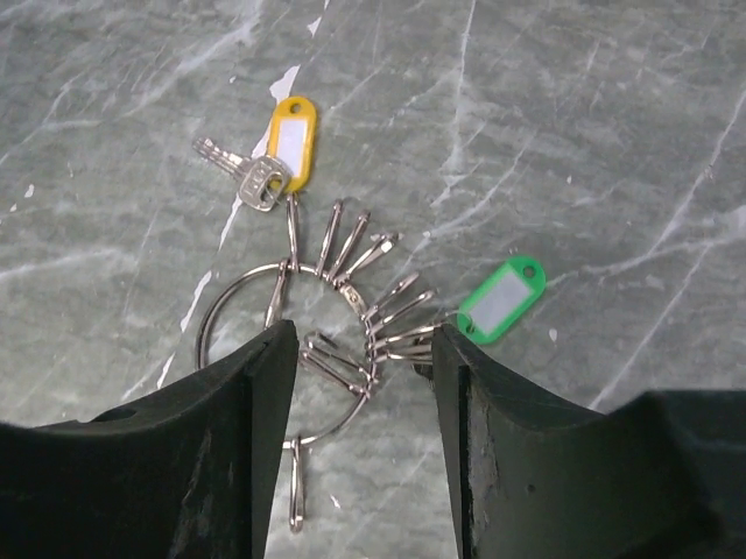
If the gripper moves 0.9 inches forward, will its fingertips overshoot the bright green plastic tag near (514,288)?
No
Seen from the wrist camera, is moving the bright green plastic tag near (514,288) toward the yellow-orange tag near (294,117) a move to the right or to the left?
Left
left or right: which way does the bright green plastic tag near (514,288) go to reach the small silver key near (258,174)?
Left
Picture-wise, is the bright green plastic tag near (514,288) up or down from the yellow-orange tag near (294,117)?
Down
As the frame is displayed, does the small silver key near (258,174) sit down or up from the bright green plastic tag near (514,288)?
Up
